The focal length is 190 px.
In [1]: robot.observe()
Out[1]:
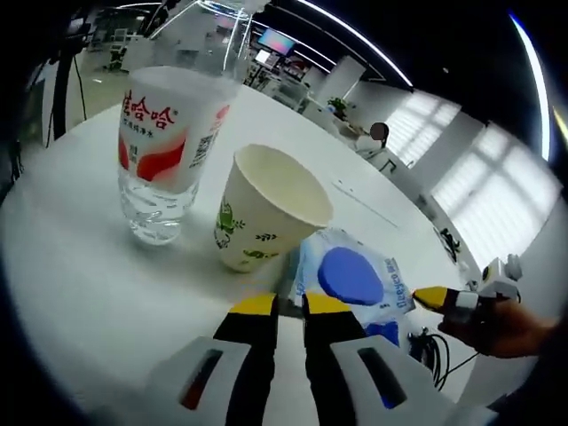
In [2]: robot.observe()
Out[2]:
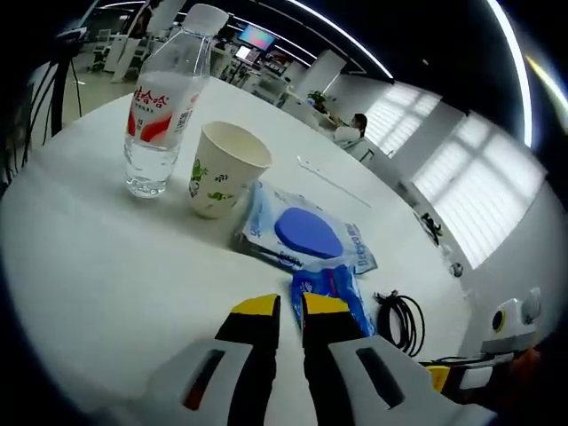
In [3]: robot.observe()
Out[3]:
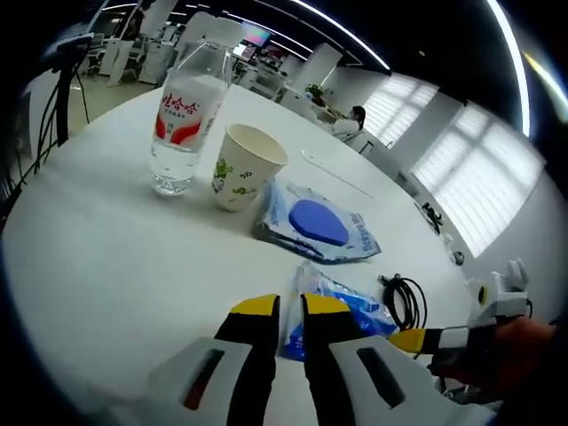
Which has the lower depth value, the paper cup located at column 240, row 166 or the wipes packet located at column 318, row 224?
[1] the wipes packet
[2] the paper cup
[2] the paper cup
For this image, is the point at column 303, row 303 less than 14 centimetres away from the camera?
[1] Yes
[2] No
[1] Yes
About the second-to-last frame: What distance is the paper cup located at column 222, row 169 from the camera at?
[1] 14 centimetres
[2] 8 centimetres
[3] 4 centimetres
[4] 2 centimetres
[1] 14 centimetres
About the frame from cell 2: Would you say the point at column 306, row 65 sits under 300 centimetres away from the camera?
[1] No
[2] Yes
[1] No
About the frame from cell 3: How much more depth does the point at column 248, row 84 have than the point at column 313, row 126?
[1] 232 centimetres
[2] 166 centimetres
[2] 166 centimetres
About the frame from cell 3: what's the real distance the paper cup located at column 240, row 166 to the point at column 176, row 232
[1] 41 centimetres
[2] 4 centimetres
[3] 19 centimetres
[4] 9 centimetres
[4] 9 centimetres
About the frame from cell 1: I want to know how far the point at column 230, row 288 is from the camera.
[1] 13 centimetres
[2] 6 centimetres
[1] 13 centimetres
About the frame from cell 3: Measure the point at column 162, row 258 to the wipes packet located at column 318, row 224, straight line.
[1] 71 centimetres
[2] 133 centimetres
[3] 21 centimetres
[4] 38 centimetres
[3] 21 centimetres
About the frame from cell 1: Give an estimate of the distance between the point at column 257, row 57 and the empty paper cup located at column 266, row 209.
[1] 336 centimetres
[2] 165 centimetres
[1] 336 centimetres
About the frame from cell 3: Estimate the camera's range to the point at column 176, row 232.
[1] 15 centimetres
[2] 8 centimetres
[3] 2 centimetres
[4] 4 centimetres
[1] 15 centimetres
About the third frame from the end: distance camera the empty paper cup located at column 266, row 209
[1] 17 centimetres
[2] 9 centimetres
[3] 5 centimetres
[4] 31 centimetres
[2] 9 centimetres
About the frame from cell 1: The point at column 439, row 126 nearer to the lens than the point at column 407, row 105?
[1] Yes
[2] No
[1] Yes
